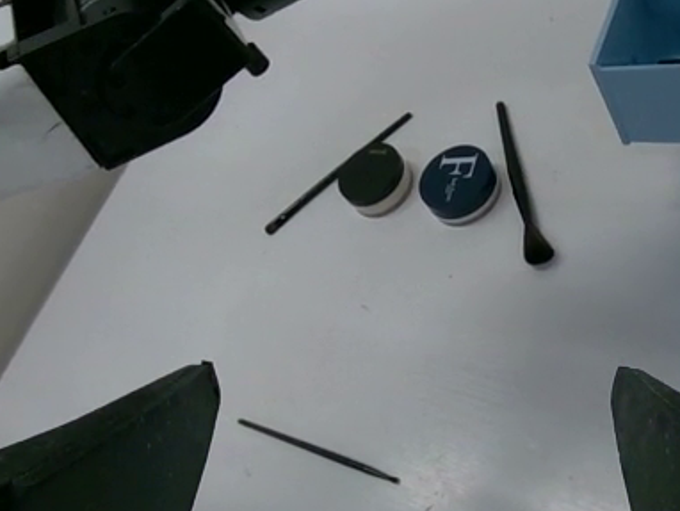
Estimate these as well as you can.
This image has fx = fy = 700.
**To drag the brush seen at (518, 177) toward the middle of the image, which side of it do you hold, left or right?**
left

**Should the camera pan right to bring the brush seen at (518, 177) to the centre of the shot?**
yes

